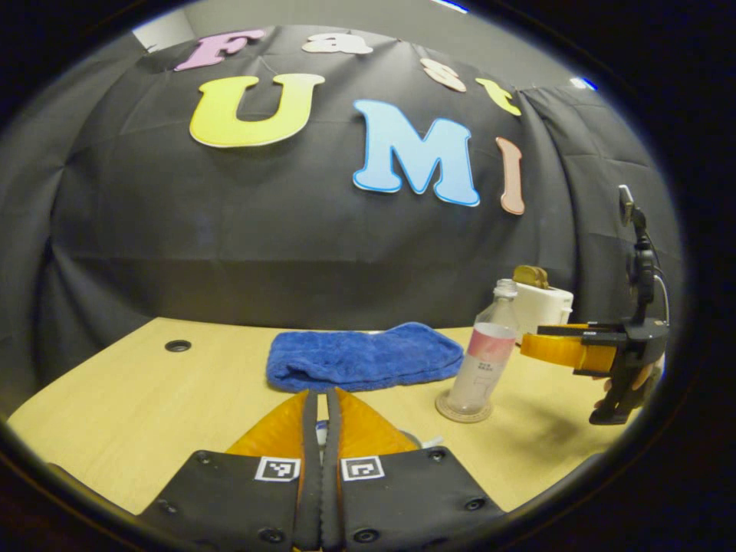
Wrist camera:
Is point (369, 205) in excess of 1200 mm from the lens?
Answer: No
Which is farther from the spot the photo was taken from, point (201, 353) or point (366, 287)?
Answer: point (366, 287)
Can you tell how far point (186, 363) is from the camera? Report lengths in mm. Just the number.
Answer: 320
Let me check the distance from point (426, 410) to point (366, 287). Report lengths in mm. Just the number.
Answer: 369
What's the camera's distance to point (295, 374)? Report lengths in mm. Just the number.
Answer: 334
